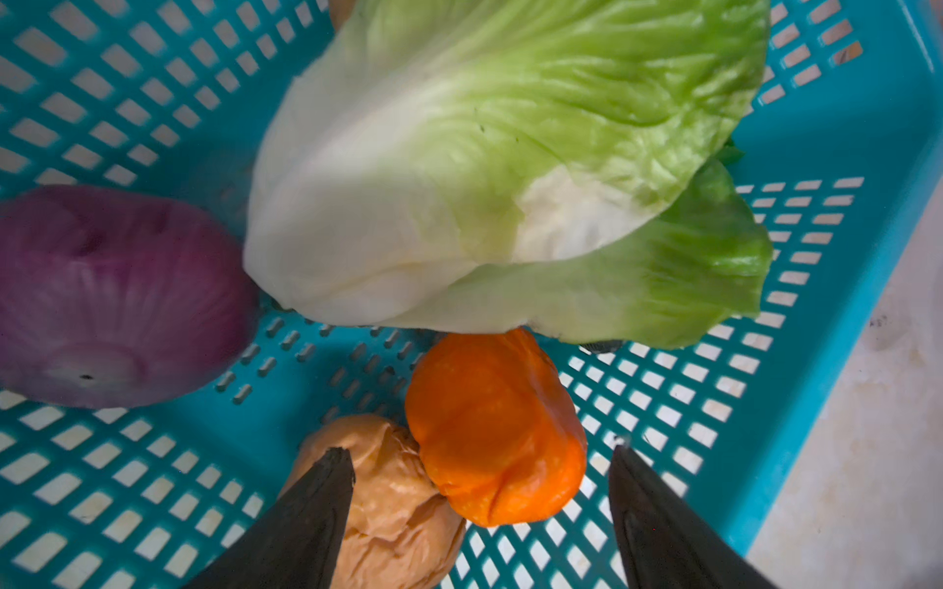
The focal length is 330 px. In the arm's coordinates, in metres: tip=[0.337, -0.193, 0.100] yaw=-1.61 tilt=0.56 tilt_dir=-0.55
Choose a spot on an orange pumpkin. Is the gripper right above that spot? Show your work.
Orange pumpkin: at (495, 428)
Going straight down, the gripper lands at: (451, 429)
Error right in the image ≈ 0.015 m
Error up in the image ≈ 0.002 m
Image right, in the arm's axes = (cos(yaw), sin(yaw)) = (cos(-1.61), sin(-1.61)) = (-0.039, -0.999)
Image up, in the arm's axes = (-sin(yaw), cos(yaw)) = (0.999, -0.039)
Move = error right · image right + error up · image up = 0.015 · (-0.039, -0.999) + 0.002 · (0.999, -0.039) = (0.001, -0.015) m
Goal = tip + move = (0.337, -0.193) + (0.001, -0.015) = (0.338, -0.208) m
Distance to move = √(0.001² + (-0.015)²) = 0.015 m
Lined up (within 0.02 m)? 0.015 < 0.02, so yes
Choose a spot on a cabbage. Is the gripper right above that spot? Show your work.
Cabbage: at (486, 131)
Going straight down, the gripper lands at: (451, 429)
Error right in the image ≈ 0.003 m
Error up in the image ≈ 0.088 m
Image right, in the arm's axes = (cos(yaw), sin(yaw)) = (cos(-1.61), sin(-1.61)) = (-0.039, -0.999)
Image up, in the arm's axes = (-sin(yaw), cos(yaw)) = (0.999, -0.039)
Move = error right · image right + error up · image up = 0.003 · (-0.039, -0.999) + 0.088 · (0.999, -0.039) = (0.088, -0.006) m
Goal = tip + move = (0.337, -0.193) + (0.088, -0.006) = (0.425, -0.199) m
Distance to move = √(0.088² + (-0.006)²) = 0.088 m
Lined up (within 0.02 m)? 0.088 ≥ 0.02, so no
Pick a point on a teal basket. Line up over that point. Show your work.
Teal basket: at (142, 89)
Going straight down, the gripper lands at: (451, 429)
Error right in the image ≈ -0.108 m
Error up in the image ≈ 0.118 m
Image right, in the arm's axes = (cos(yaw), sin(yaw)) = (cos(-1.61), sin(-1.61)) = (-0.039, -0.999)
Image up, in the arm's axes = (-sin(yaw), cos(yaw)) = (0.999, -0.039)
Move = error right · image right + error up · image up = -0.108 · (-0.039, -0.999) + 0.118 · (0.999, -0.039) = (0.122, 0.103) m
Goal = tip + move = (0.337, -0.193) + (0.122, 0.103) = (0.459, -0.090) m
Distance to move = √(0.122² + 0.103²) = 0.160 m
Lined up before moving (within 0.02 m)? 0.160 ≥ 0.02, so no
